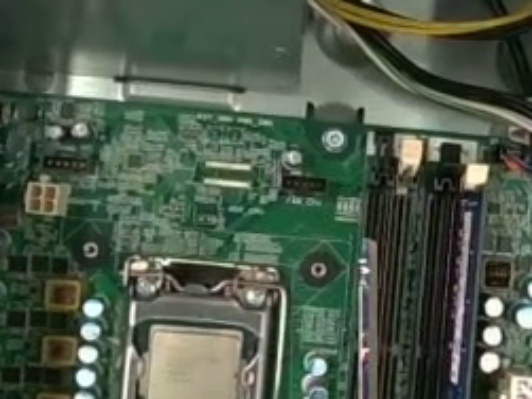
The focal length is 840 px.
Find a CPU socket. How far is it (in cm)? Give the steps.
Pixel: (204, 321)
Edge pixels: (124, 367), (277, 376)
Size in the image = sqrt((277 - 124)^2 + (376 - 367)^2) = 153 px
Physical size ≈ 4.9 cm
Depth = focal length * physical size / size in the image = 840 * 4.9 / 153 = 26.9 cm
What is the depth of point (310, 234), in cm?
28.0
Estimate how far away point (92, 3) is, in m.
0.180
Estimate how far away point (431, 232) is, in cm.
27.4
